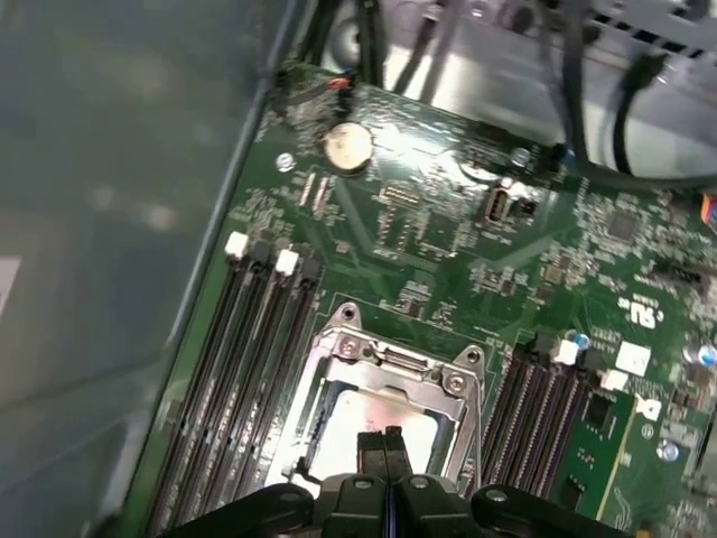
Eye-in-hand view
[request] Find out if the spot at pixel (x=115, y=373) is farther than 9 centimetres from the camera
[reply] yes
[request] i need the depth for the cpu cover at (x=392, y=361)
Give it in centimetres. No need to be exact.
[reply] ~18 centimetres
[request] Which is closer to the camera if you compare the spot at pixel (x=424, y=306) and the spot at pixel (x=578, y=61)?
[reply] the spot at pixel (x=578, y=61)
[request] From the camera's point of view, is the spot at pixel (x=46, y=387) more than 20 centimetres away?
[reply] no
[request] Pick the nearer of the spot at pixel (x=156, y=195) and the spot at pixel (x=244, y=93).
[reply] the spot at pixel (x=156, y=195)
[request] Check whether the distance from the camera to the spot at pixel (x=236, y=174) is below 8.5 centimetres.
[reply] no
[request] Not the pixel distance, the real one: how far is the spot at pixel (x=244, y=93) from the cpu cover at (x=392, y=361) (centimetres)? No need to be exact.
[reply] ~12 centimetres
